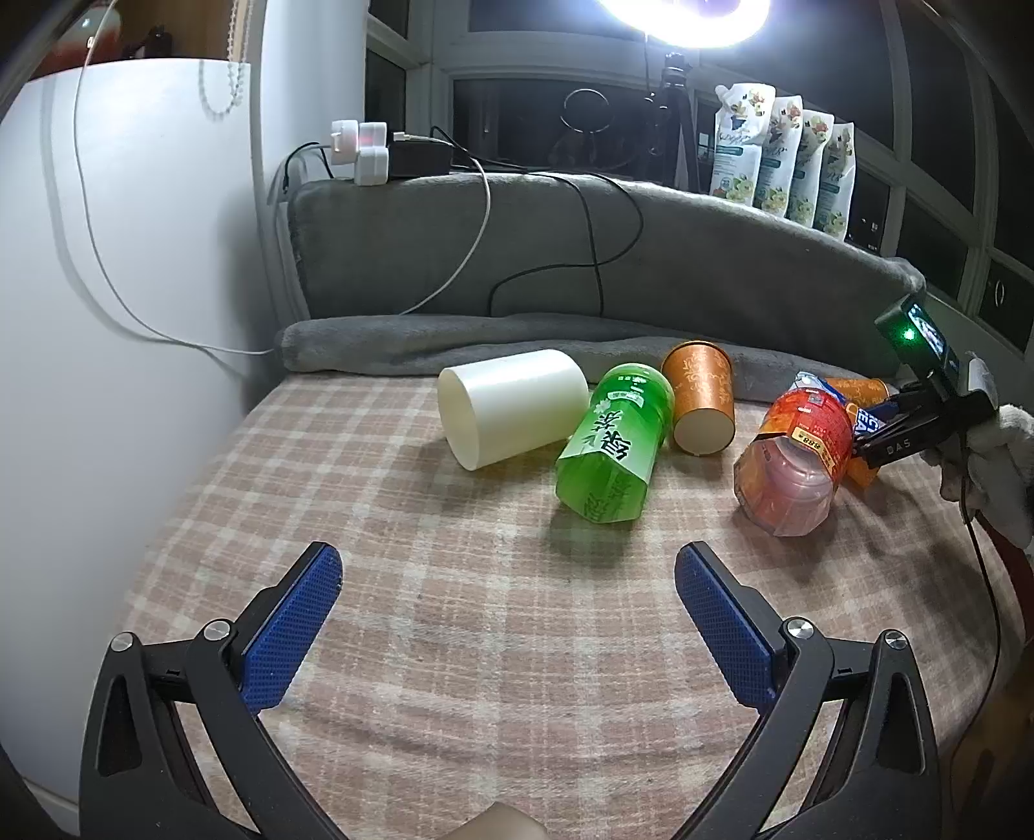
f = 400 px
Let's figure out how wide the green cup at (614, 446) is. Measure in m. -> Around 0.053 m across.
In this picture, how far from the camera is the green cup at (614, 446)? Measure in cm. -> Approximately 22.2 cm.
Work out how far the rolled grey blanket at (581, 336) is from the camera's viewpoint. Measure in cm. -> Maybe 38.3 cm.
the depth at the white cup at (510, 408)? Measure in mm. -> The camera is 257 mm from the white cup at (510, 408).
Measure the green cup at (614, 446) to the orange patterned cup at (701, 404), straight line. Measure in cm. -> About 10.6 cm.
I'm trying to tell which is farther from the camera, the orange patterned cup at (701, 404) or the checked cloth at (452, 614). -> That would be the orange patterned cup.
